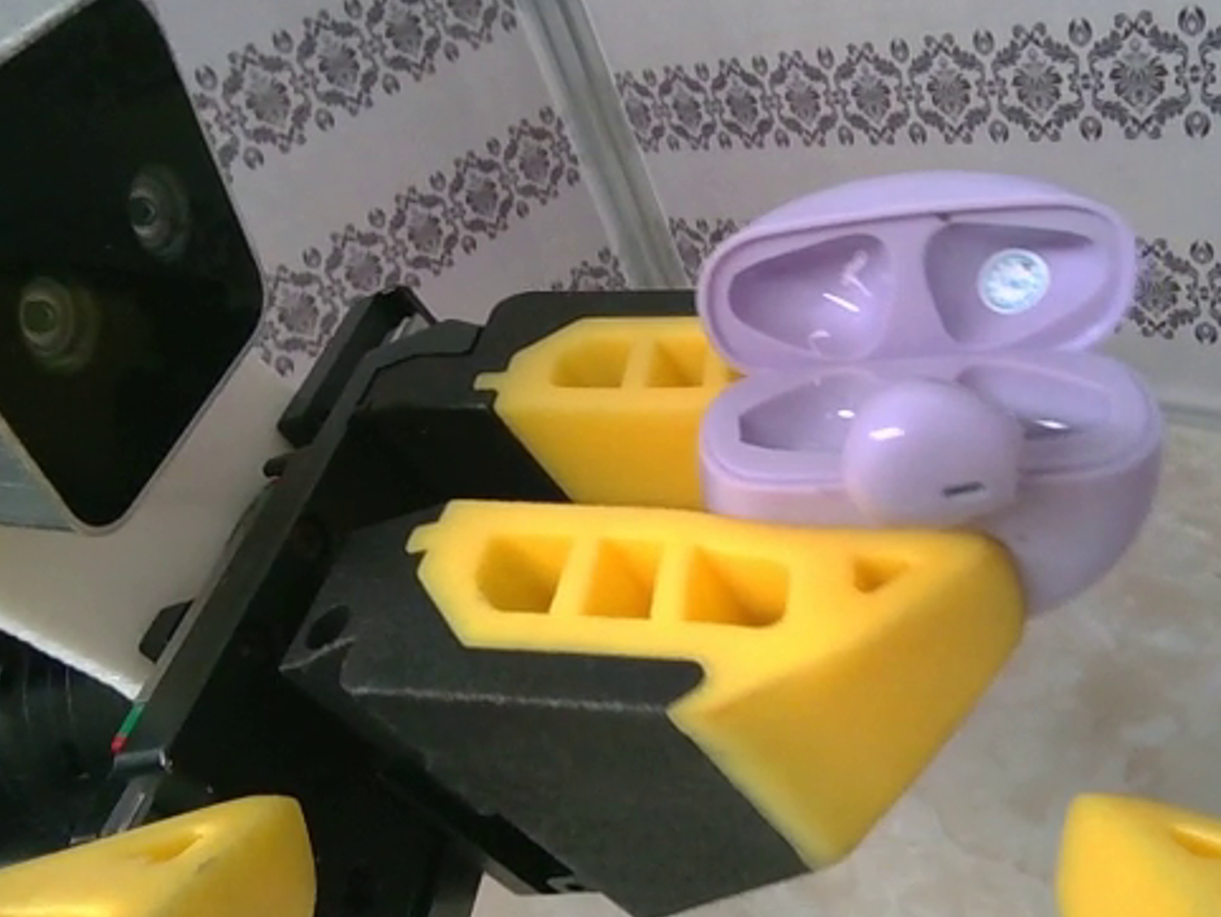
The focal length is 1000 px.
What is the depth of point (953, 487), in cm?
9.9
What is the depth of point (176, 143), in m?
0.104
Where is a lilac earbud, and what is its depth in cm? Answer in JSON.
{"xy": [928, 452], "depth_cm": 9.8}
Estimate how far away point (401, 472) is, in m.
0.138
